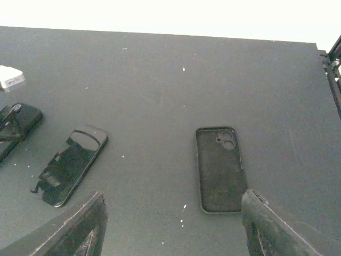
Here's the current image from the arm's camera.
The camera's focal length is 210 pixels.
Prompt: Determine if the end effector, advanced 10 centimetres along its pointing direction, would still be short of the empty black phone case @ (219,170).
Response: Yes

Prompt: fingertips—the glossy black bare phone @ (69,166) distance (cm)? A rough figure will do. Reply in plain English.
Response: The glossy black bare phone @ (69,166) sits 32 centimetres from the gripper's fingertips.

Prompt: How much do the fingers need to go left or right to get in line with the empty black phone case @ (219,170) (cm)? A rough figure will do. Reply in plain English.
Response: The arm's lateral step to align the jaws with the empty black phone case @ (219,170) is 8 centimetres to the right.

